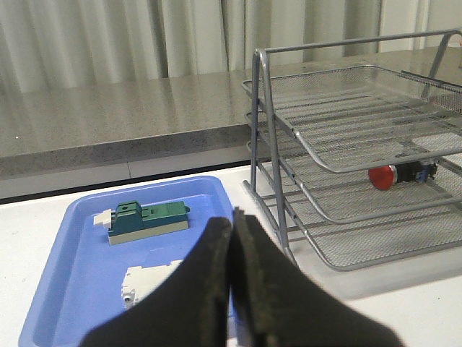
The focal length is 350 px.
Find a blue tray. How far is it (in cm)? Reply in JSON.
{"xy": [77, 294], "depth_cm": 43.9}
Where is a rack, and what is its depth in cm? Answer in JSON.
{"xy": [326, 126], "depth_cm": 51.4}
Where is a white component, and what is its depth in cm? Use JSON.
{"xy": [141, 281], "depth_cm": 40.6}
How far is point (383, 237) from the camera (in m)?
0.489
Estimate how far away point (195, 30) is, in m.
1.102
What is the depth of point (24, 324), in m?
0.369
